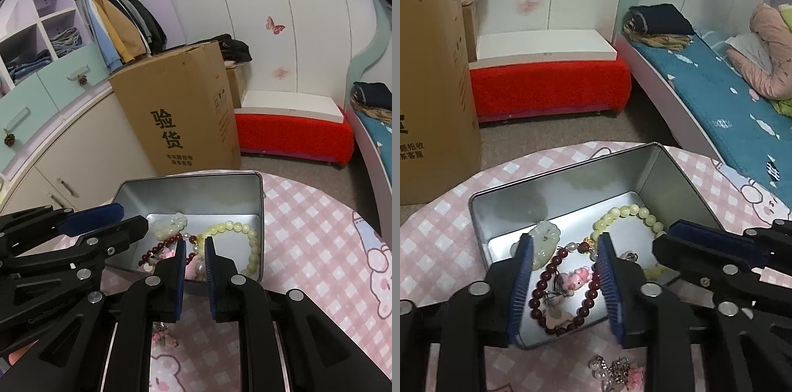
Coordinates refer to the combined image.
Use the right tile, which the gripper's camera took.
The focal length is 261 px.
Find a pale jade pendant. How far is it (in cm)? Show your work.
Pixel: (545, 241)
Edges: (543, 220), (547, 262)
Size in pixels = √((547 − 543)² + (262 − 220)²) = 42 px
Actual size ≈ 3.4 cm
Distance = focal length × actual size / size in pixels = 261 × 3.4 / 42 = 21.1 cm
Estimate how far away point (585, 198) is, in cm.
21.2
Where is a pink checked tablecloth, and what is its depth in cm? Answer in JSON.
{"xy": [419, 264], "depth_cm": 18.1}
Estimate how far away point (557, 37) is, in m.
1.17
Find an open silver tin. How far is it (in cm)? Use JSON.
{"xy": [566, 180], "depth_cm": 17.8}
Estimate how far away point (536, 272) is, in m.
0.19
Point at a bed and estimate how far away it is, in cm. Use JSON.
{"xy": [755, 121], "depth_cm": 86.8}
